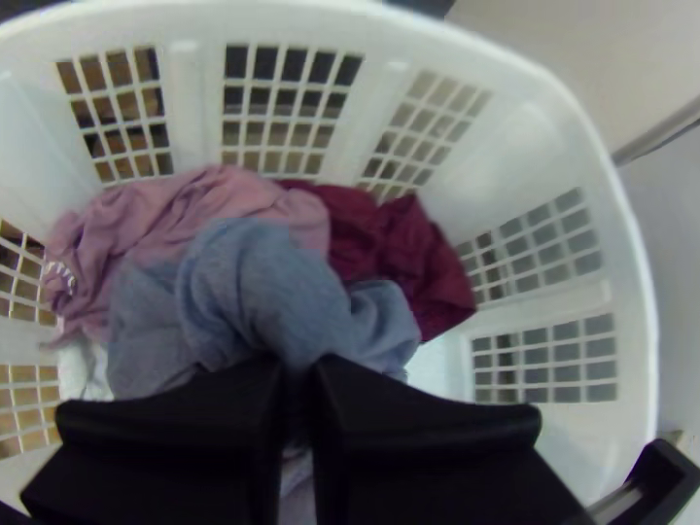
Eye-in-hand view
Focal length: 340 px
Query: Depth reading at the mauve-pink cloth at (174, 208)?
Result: Relative to the camera, the mauve-pink cloth at (174, 208) sits at a depth of 28.0 cm.
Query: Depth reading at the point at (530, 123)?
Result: Relative to the camera, the point at (530, 123) sits at a depth of 28.1 cm.
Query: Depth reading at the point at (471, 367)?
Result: Relative to the camera, the point at (471, 367) sits at a depth of 38.4 cm.
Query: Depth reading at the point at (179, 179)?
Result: Relative to the camera, the point at (179, 179) sits at a depth of 28.3 cm.
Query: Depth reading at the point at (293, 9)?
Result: Relative to the camera, the point at (293, 9) sits at a depth of 16.7 cm.
